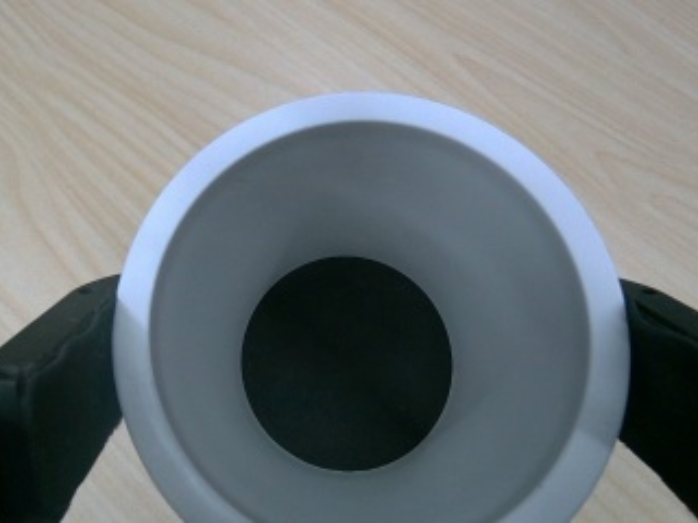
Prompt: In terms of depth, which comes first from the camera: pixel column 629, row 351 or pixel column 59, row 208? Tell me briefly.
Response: It looks like pixel column 629, row 351 is nearer.

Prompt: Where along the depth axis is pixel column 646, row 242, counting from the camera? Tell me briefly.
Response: 19.1 cm or so.

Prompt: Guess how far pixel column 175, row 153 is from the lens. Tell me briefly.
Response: About 19.3 cm from the camera.

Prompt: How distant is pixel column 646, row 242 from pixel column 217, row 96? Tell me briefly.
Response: Close to 18.5 cm.

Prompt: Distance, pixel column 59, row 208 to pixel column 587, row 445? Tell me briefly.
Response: roughly 19.6 cm

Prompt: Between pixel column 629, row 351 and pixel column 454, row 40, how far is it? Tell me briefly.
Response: Best guess: 18.2 cm.

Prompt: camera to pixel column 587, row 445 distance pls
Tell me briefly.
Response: Roughly 7.0 cm from the viewpoint.

